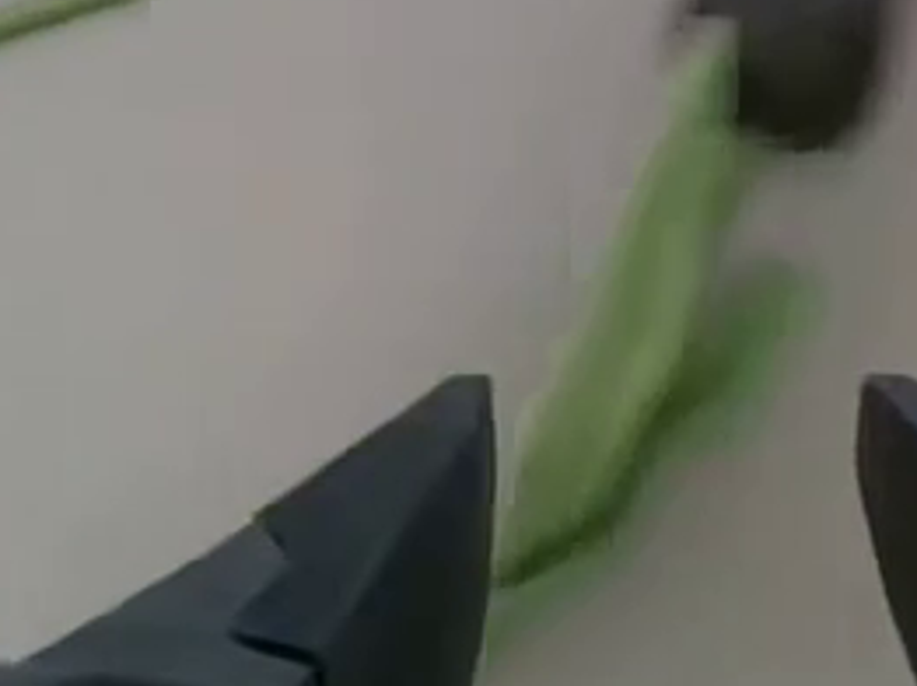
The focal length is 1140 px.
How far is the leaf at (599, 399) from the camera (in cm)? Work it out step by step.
True size ≈ 8.0 cm
Opposite edges: (526, 575), (731, 88)
Size in pixels = sqrt((731 - 526)^2 + (575 - 88)^2) = 528 px
Depth = focal length * true size / size in pixels = 1140 * 8.0 / 528 = 17.3 cm
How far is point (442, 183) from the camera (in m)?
0.19
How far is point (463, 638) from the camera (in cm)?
8.9
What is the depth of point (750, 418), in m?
0.19
